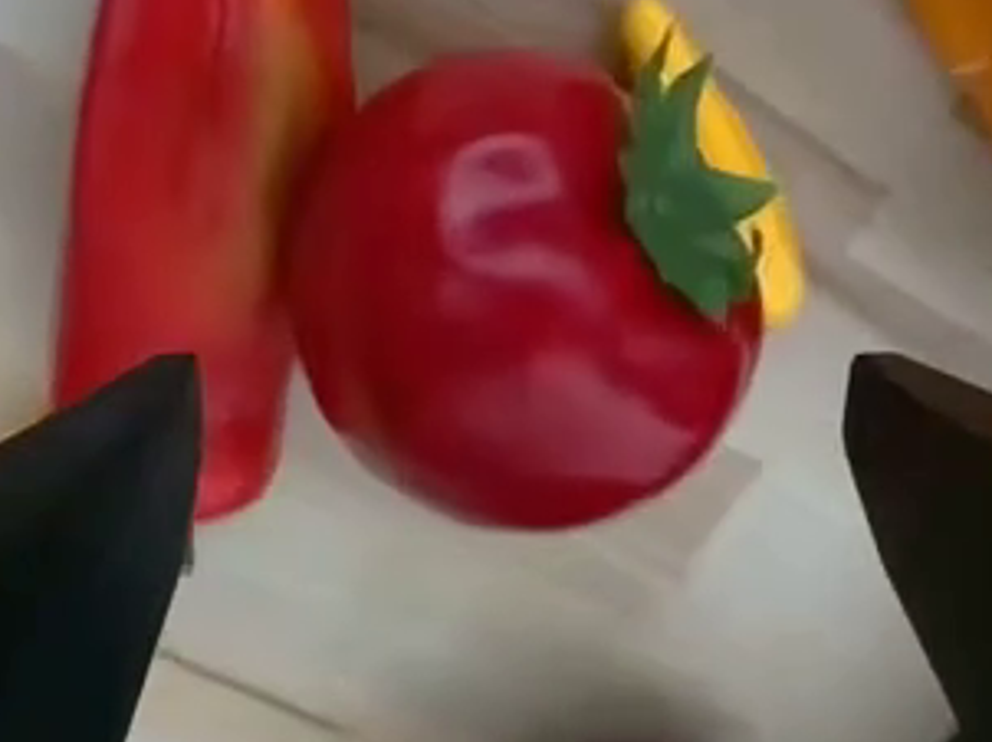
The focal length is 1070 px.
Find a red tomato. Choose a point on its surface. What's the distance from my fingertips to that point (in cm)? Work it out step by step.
Where the fingertips would meet: pixel (556, 415), depth ≈ 10.9 cm
Red tomato: pixel (517, 290), depth ≈ 13.0 cm
Forward = object depth - fingertip depth = 13.0 - 10.9 = 2.1 cm
Right of the fingertips ≈ -0.3 cm
Down from the fingertips ≈ -1.2 cm
Total distance = √(forward² + right² + down²) = √(2.1² + (-0.3)² + (-1.2)²) = 2.4 cm
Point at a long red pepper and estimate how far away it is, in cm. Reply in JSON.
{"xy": [195, 106], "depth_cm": 15.1}
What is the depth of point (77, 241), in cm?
15.5
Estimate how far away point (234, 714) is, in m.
0.217
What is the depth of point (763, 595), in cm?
21.7
